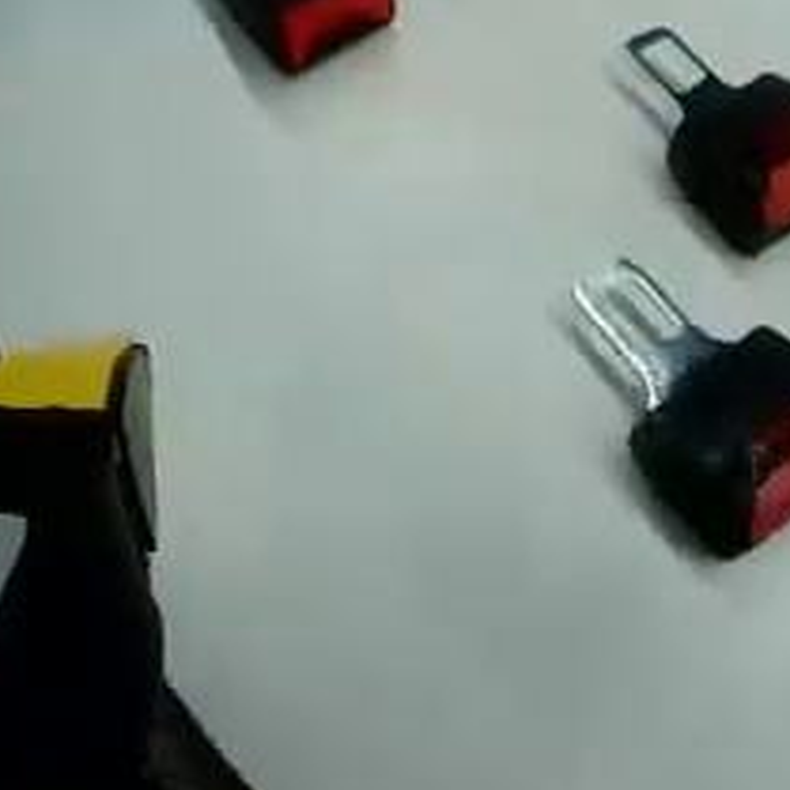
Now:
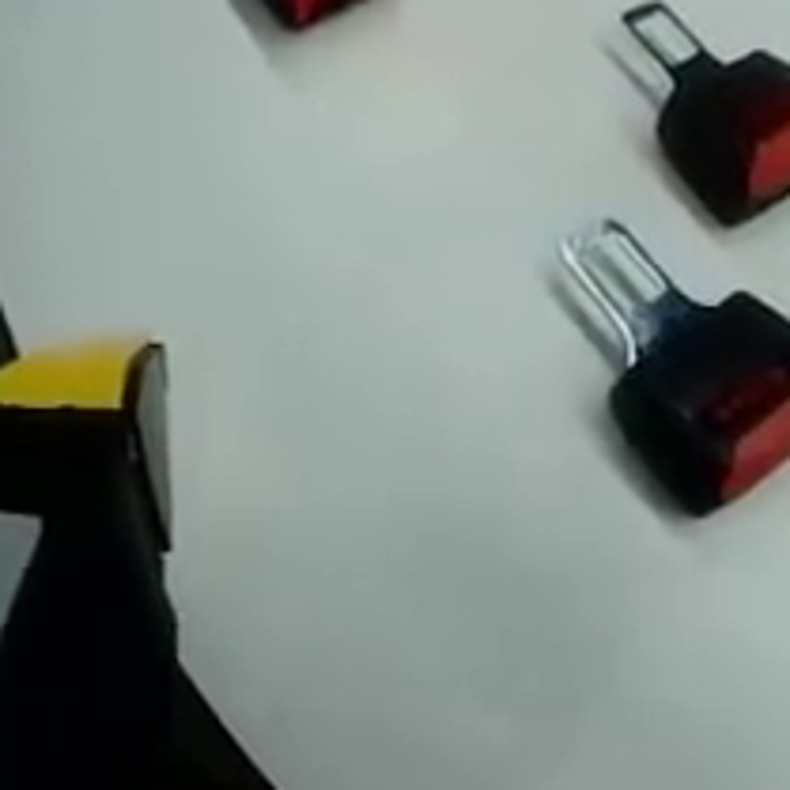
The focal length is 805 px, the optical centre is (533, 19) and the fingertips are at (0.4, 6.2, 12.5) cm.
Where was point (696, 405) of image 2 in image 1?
[721, 447]
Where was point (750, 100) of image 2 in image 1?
[762, 125]
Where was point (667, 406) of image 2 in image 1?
[690, 449]
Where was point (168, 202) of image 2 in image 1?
[168, 256]
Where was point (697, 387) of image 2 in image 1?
[721, 428]
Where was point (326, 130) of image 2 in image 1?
[327, 177]
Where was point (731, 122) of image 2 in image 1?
[743, 150]
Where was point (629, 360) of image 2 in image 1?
[649, 403]
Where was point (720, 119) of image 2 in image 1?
[731, 146]
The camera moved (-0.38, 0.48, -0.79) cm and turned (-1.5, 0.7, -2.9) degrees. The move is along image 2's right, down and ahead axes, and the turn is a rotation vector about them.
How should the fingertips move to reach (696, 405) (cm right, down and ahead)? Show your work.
Same point in image 1: (721, 447)
Lens distortion: too large to triangulate
Depth ≈ 19.4 cm
Right of the camera ≈ 4.4 cm
Down from the camera ≈ 10.3 cm
Offset = (right, down, depth) − fingertips = (4.4, 10.3, 19.4) − (0.4, 6.2, 12.5) = (4.0, 4.1, 6.9) cm
Between the fingers? no
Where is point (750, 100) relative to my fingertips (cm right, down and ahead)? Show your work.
Same point in image 1: (762, 125)
Lens distortion: too large to triangulate
Depth ≈ 26.8 cm
Right of the camera ≈ 7.4 cm
Down from the camera ≈ 2.8 cm
Offset = (right, down, depth) − fingertips = (7.4, 2.8, 26.8) − (0.4, 6.2, 12.5) = (7.0, -3.4, 14.3) cm
Between the fingers? no
